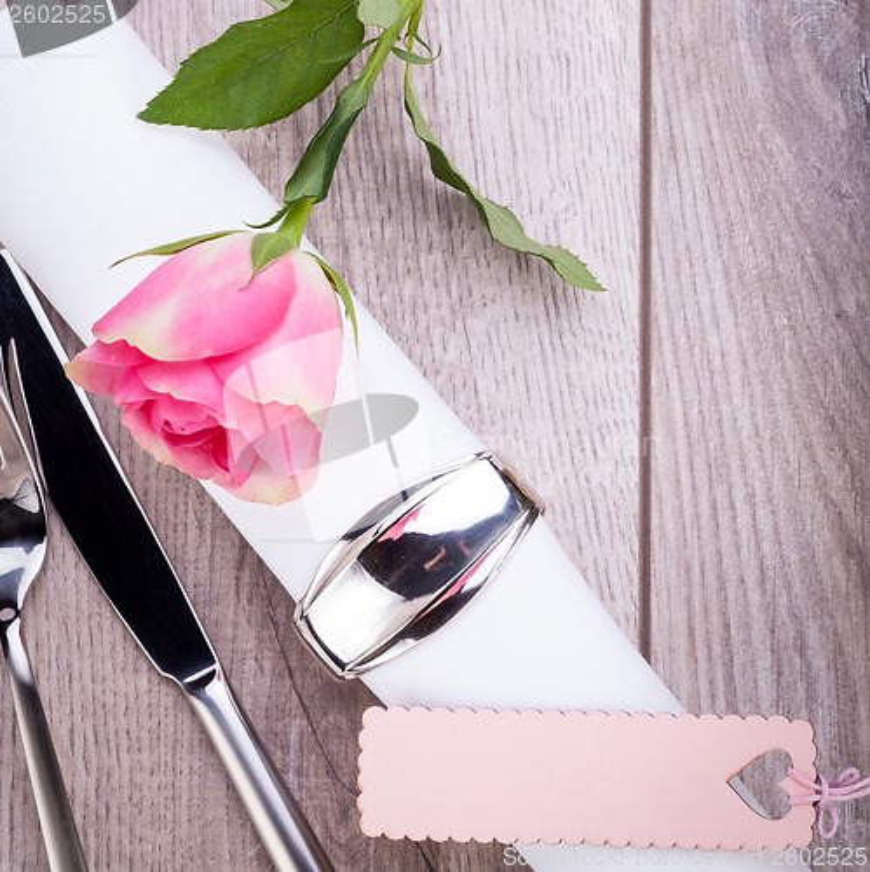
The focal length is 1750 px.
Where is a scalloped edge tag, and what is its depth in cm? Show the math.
Position in the image: (577, 776)
Edges: (361, 773), (815, 776)
Size in the image = √((815 − 361)² + (776 − 773)²) = 454 px
Real size ≈ 10.0 cm
Depth = focal length × real size / size in the image = 1750 × 10.0 / 454 = 38.5 cm
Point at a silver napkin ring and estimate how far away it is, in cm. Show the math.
Position in the image: (414, 564)
Edges: (312, 649), (516, 478)
Size in the image = √((516 − 312)² + (649 − 478)²) = 266 px
Real size ≈ 5.9 cm
Depth = focal length × real size / size in the image = 1750 × 5.9 / 266 = 38.8 cm
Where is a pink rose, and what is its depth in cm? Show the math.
Position in the image: (224, 367)
Edges: (143, 283), (318, 457)
Size in the image = √((318 − 143)² + (457 − 283)²) = 247 px
Real size ≈ 5.0 cm
Depth = focal length × real size / size in the image = 1750 × 5.0 / 247 = 35.4 cm
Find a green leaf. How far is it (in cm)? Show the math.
Position in the image: (492, 210)
Edges: (405, 110), (600, 290)
Size in the image = √((600 − 405)² + (290 − 110)²) = 265 px
Real size ≈ 6.2 cm
Depth = focal length × real size / size in the image = 1750 × 6.2 / 265 = 40.9 cm
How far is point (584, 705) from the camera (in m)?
0.391
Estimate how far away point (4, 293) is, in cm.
40.6
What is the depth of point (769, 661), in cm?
41.8
